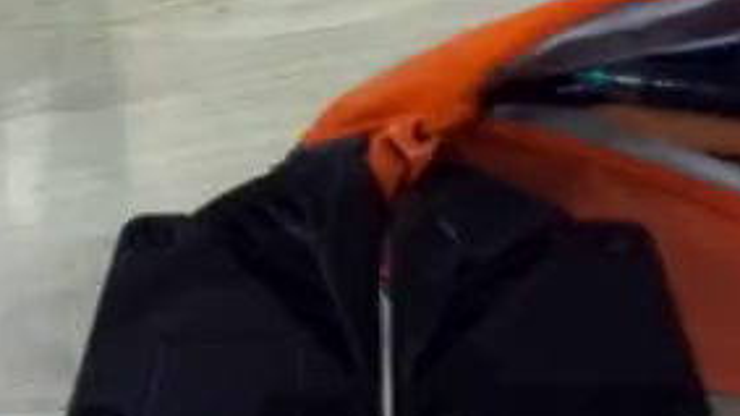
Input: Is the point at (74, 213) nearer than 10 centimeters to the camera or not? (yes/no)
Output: No
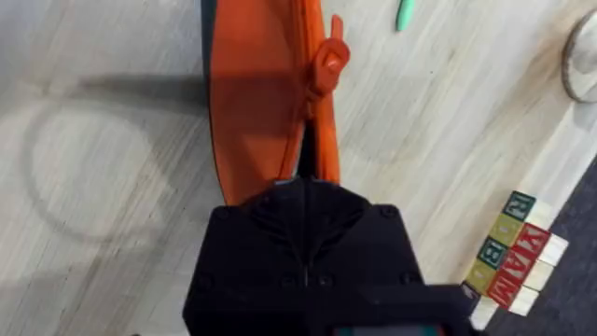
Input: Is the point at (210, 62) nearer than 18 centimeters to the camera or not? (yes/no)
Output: No
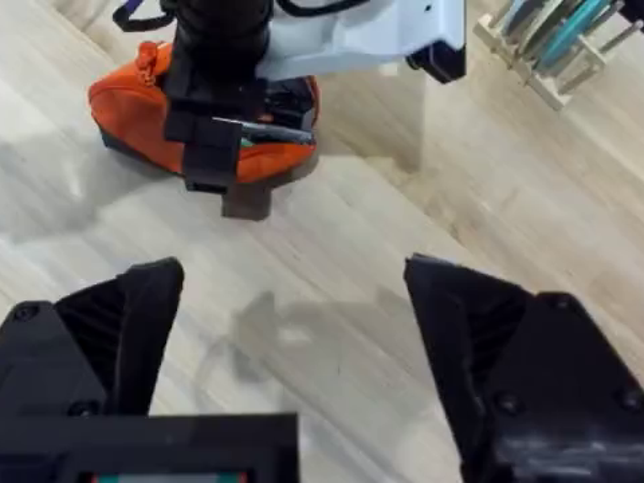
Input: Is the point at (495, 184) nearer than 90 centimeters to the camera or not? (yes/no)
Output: Yes
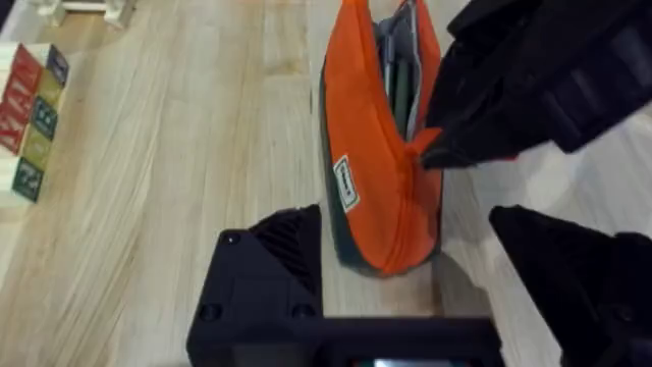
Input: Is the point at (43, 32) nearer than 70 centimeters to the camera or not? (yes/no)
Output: Yes
